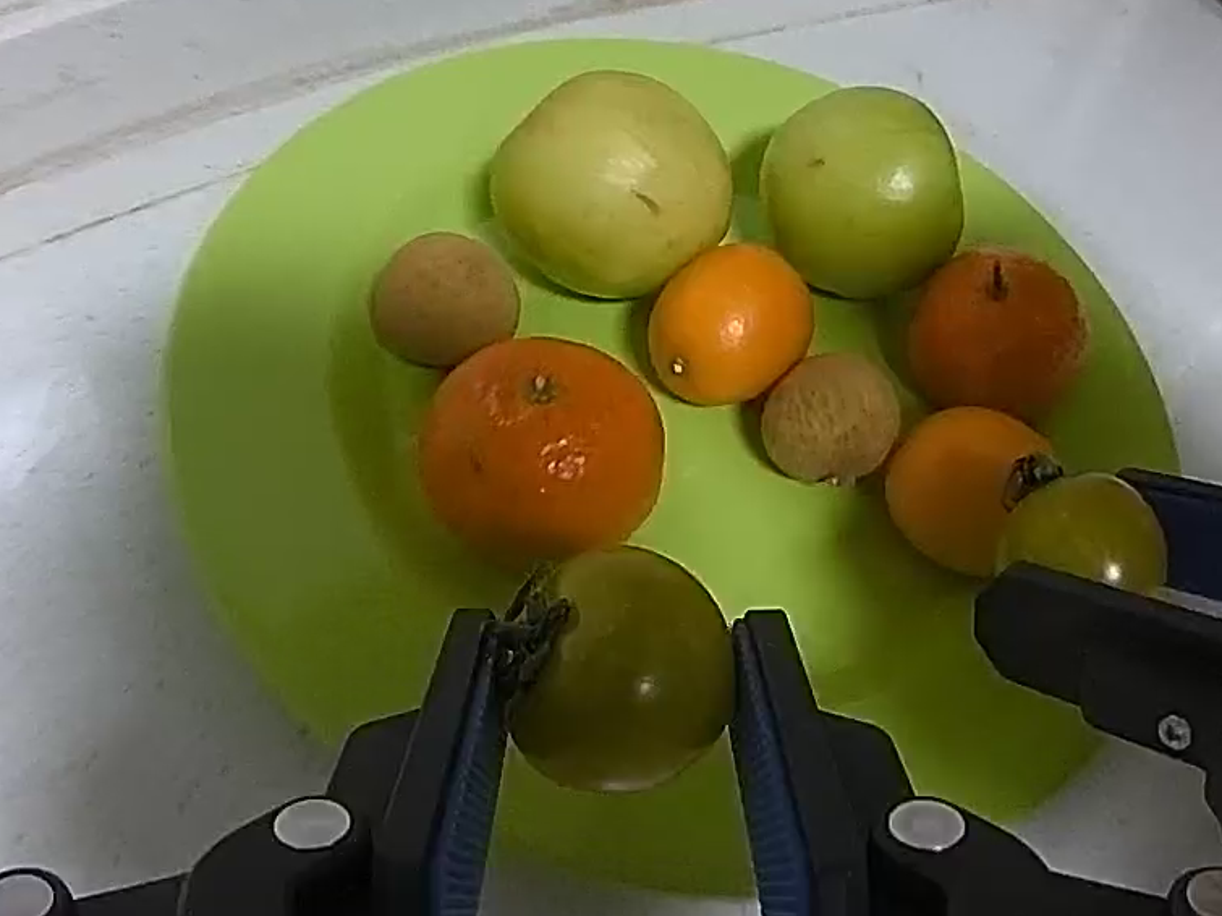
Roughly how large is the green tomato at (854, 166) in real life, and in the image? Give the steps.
True size: about 4.7 cm
Edges: (830, 92), (896, 290)
Apparent size = sqrt((896 - 830)^2 + (290 - 92)^2) = 209 px
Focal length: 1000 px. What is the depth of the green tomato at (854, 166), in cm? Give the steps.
Distance = focal length * true size / apparent size = 1000 * 4.7 / 209 = 22.5 cm
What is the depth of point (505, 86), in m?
0.250
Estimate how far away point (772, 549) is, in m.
0.193
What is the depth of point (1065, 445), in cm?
21.0
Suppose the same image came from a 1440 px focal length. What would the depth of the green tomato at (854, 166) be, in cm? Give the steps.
Distance = focal length * true size / apparent size = 1440 * 4.7 / 209 = 32.4 cm
